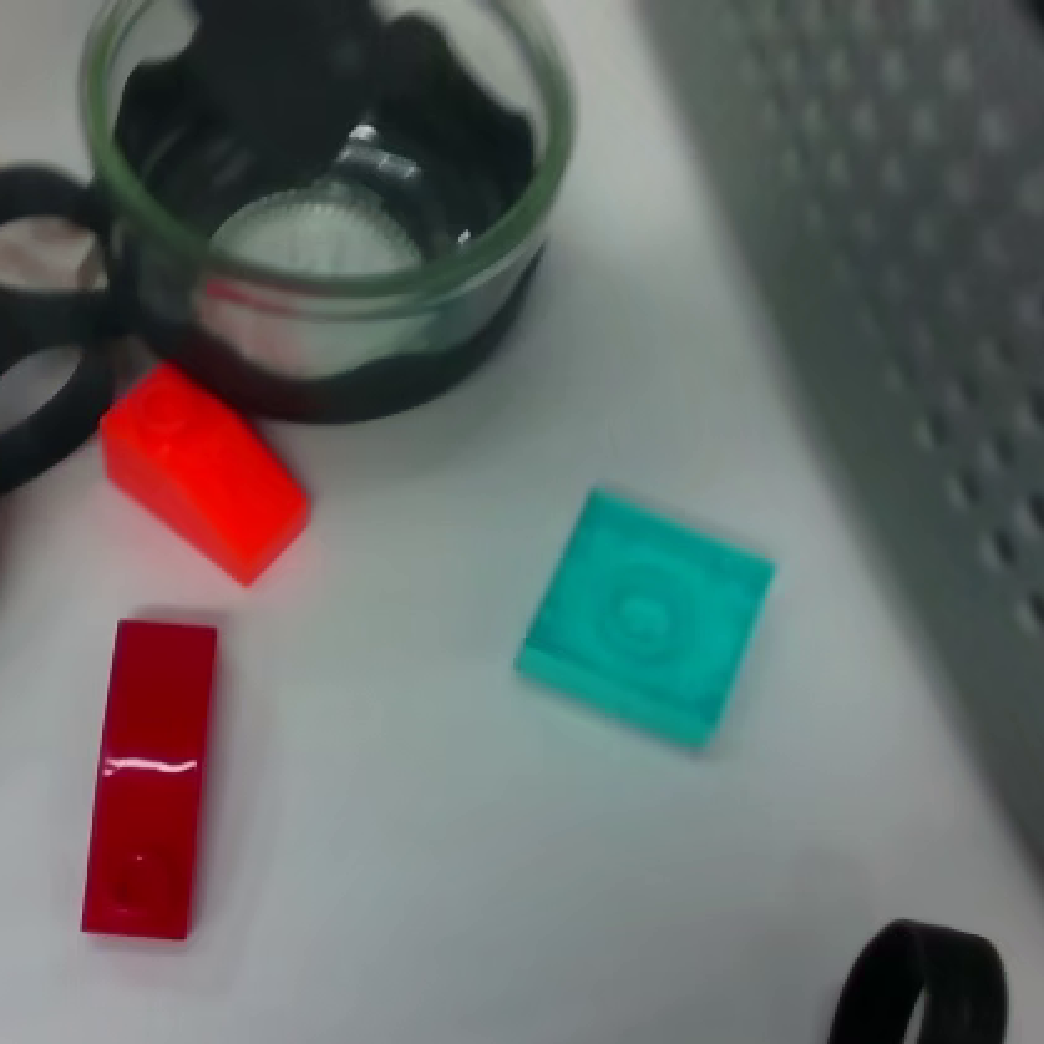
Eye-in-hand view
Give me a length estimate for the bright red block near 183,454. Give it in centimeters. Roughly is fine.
3 cm
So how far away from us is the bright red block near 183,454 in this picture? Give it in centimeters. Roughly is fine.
24 cm
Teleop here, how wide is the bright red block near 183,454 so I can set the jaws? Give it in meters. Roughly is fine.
0.02 m
